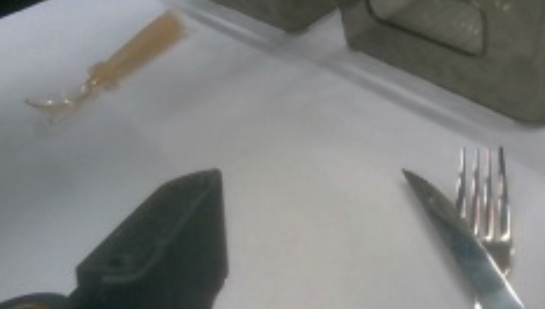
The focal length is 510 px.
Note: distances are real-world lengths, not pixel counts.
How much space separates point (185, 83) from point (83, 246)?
5.37 inches

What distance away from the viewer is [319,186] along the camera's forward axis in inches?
10.03

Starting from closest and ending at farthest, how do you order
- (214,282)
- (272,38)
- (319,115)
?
1. (214,282)
2. (319,115)
3. (272,38)

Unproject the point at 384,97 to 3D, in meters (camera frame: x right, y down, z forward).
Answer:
(0.066, -0.034, 0.294)

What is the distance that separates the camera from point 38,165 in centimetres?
32.9

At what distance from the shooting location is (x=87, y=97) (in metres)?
0.375

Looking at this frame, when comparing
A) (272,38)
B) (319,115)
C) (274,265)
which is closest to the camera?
(274,265)

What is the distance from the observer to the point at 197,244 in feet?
0.280

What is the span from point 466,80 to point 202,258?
22.0cm

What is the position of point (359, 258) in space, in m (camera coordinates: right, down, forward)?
(0.038, 0.045, 0.217)

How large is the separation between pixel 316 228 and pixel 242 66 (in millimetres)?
159

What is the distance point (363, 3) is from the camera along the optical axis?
0.986 ft

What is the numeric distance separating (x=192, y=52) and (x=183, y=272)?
325 mm

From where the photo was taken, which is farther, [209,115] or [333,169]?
[209,115]

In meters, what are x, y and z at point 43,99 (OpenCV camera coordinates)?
(-0.159, -0.039, 0.388)

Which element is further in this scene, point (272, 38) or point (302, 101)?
point (272, 38)

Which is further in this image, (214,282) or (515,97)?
(515,97)

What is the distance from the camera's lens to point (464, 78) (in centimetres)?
26.4

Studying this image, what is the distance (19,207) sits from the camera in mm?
303

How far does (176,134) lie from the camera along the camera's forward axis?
1.042 feet

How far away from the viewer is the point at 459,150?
24.7cm

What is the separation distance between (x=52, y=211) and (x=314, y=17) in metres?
0.213

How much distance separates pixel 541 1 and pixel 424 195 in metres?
0.097
